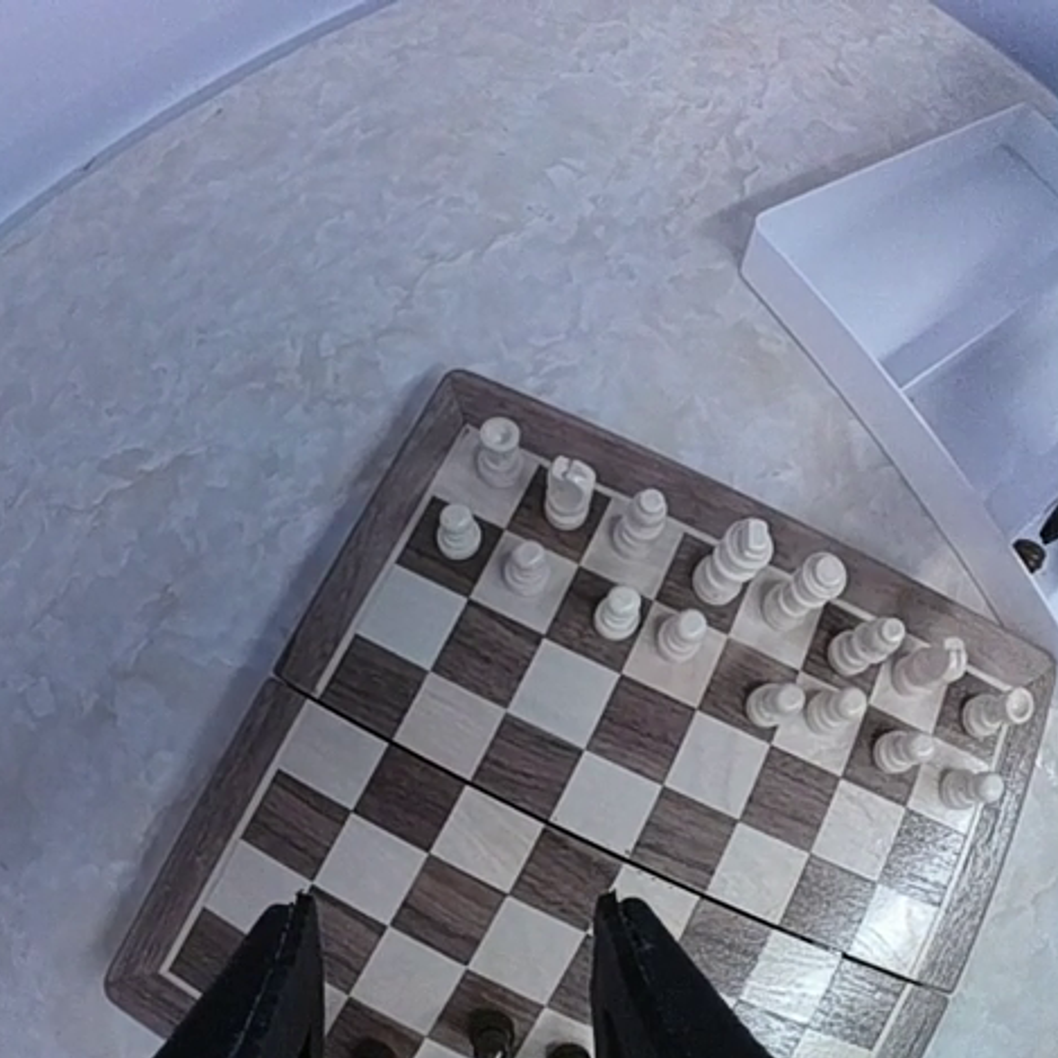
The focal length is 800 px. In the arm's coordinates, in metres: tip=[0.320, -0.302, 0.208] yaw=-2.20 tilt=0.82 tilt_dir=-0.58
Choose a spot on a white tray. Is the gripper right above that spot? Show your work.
White tray: at (971, 280)
Going straight down, the gripper lands at: (482, 870)
Offset right in the image ≈ 0.276 m
Offset up in the image ≈ 0.264 m
Image right, in the arm's axes = (cos(yaw), sin(yaw)) = (cos(-2.20), sin(-2.20)) = (-0.589, -0.808)
Image up, in the arm's axes = (-sin(yaw), cos(yaw)) = (0.808, -0.589)
Move = offset right × image right + offset up × image up = 0.276 × (-0.589, -0.808) + 0.264 × (0.808, -0.589) = (0.051, -0.379) m
Goal = tip + move = (0.320, -0.302) + (0.051, -0.379) = (0.371, -0.681) m
Length of the move = √(0.051² + (-0.379)²) = 0.382 m
Lined up (within 0.02 m)? 0.382 ≥ 0.02, so no
